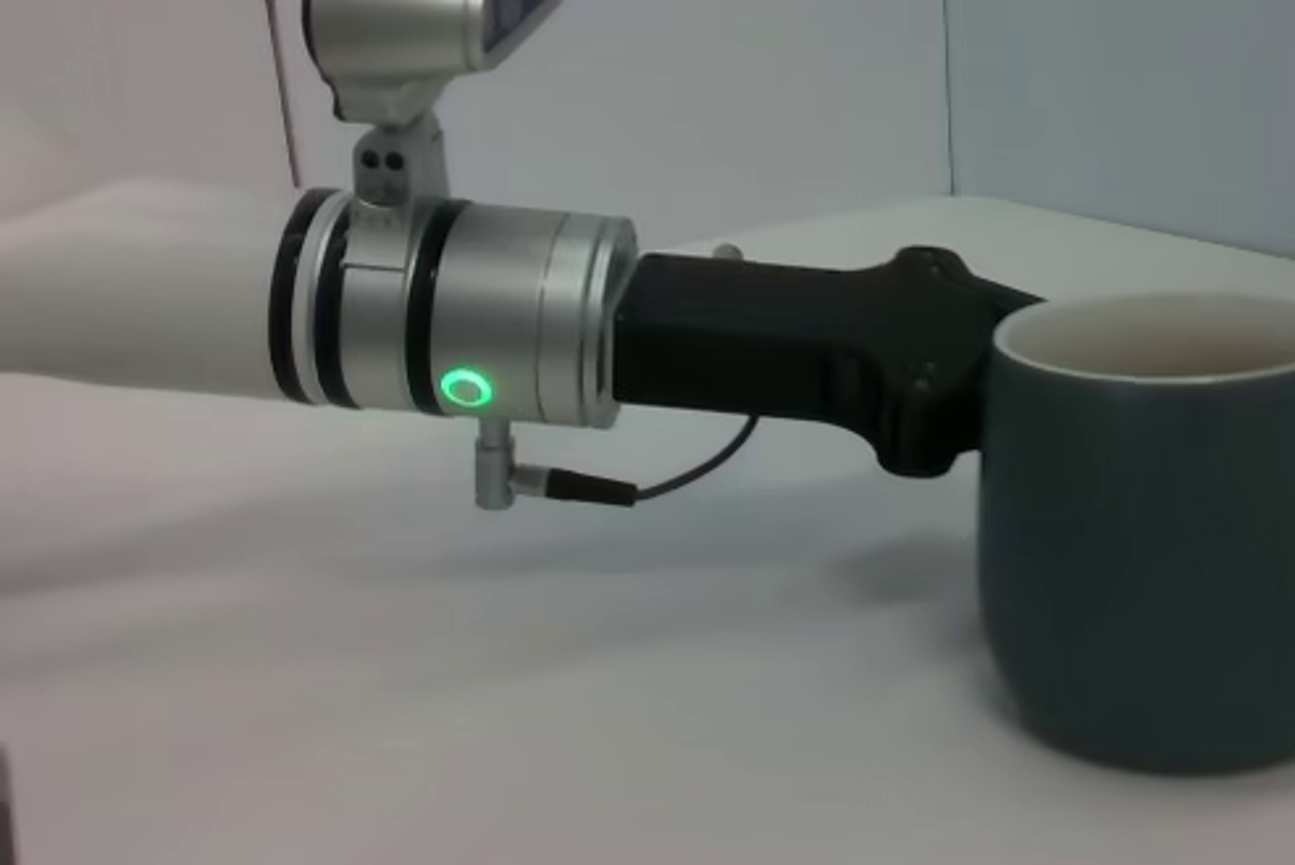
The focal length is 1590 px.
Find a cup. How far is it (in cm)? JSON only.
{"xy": [1199, 464], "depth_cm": 33.5}
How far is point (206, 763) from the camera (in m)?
0.377
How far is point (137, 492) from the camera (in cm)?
57.3
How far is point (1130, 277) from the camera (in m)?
0.800
